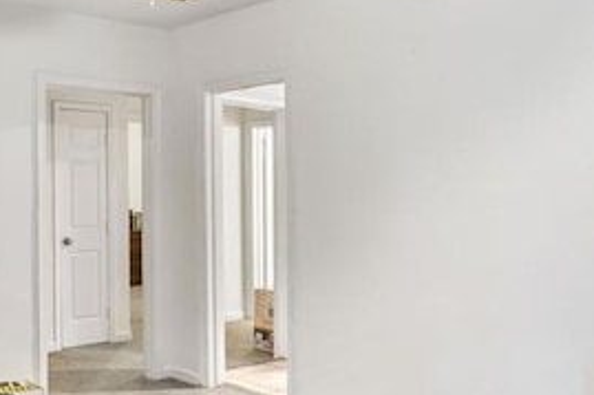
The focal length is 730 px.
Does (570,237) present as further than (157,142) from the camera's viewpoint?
No

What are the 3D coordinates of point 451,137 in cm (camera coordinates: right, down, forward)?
(77, -30, 378)

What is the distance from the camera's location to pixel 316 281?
14.5ft

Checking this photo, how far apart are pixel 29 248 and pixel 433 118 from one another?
2.67m

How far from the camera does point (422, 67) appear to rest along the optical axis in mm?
3888

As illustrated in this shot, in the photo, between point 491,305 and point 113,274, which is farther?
point 113,274

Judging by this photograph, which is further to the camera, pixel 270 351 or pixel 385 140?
pixel 270 351

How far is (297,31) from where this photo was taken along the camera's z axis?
4.53 metres

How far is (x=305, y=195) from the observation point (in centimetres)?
449

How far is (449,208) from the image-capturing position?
12.4ft

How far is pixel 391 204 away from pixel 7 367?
8.62 ft

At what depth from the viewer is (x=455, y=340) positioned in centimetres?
377

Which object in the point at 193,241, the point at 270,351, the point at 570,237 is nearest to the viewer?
the point at 570,237

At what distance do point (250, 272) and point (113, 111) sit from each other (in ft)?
6.82

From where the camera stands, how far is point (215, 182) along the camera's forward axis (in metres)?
5.24

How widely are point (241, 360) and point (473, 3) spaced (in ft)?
11.5

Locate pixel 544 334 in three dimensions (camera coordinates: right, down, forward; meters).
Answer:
(1.12, 0.62, 3.44)

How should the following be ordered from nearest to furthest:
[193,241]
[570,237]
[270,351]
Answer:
[570,237] < [193,241] < [270,351]

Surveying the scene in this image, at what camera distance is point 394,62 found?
401 centimetres

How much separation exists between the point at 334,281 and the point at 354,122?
930 mm

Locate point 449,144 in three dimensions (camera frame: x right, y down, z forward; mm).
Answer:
(759, -267, 3787)

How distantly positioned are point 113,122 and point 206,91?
1924mm

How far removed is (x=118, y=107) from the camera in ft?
22.4
